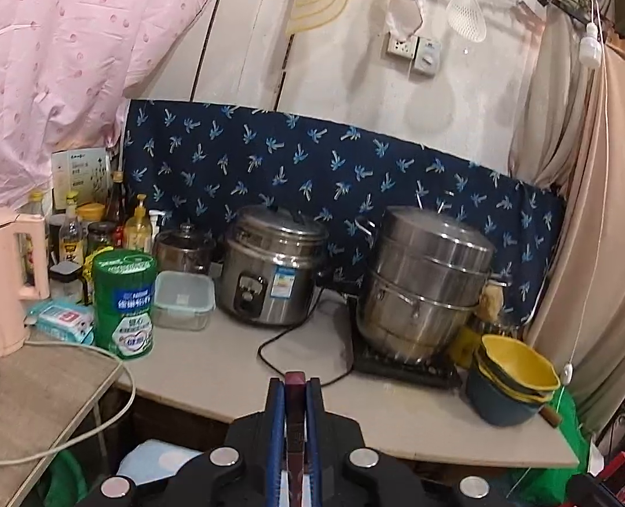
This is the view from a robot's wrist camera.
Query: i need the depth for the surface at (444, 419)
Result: 26.8in.
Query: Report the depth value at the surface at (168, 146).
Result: 40.4in.
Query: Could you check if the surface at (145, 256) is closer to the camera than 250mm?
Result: No.
